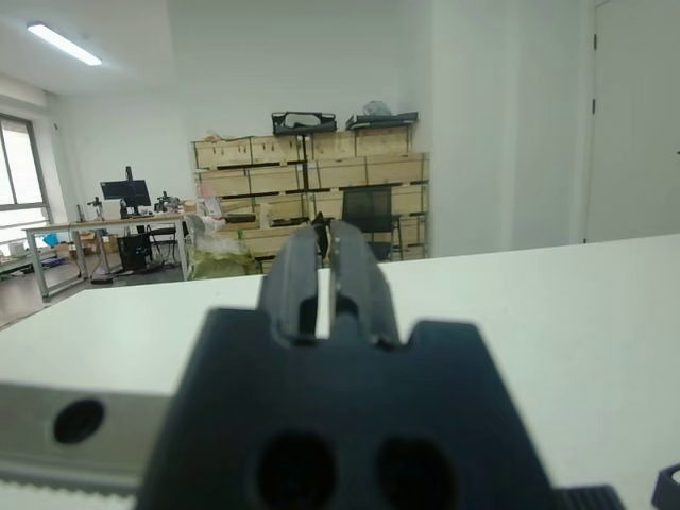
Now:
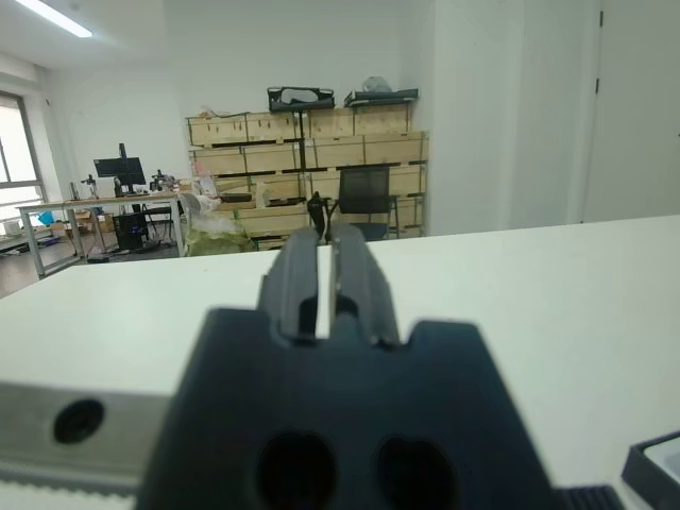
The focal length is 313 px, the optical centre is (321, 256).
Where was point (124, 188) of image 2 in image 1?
[130, 210]
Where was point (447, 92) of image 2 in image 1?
[446, 115]
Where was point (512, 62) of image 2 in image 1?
[509, 85]
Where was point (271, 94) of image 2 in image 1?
[275, 118]
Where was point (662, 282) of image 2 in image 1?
[674, 302]
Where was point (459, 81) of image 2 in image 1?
[458, 104]
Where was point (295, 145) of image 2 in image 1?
[299, 166]
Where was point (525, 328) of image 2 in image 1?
[544, 353]
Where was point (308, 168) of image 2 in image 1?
[311, 189]
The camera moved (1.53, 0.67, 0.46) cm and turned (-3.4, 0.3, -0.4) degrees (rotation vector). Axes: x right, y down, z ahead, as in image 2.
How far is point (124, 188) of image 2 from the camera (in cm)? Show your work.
Match in image 1: (130, 210)
Lens distortion: small
Without the rotation = (130, 210) rotated by (3.4, -0.3, 0.4) degrees = (126, 189)
Parallax in x = 126 - 124 = 2 px, too small to triangulate
Depth ≈ 365.1 cm
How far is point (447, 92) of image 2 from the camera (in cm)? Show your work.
Match in image 1: (446, 115)
Lens distortion: small
Without the rotation = (446, 115) rotated by (3.4, -0.3, 0.4) degrees = (449, 93)
Parallax in x = 449 - 447 = 2 px, too small to triangulate
Depth ≈ 231.0 cm
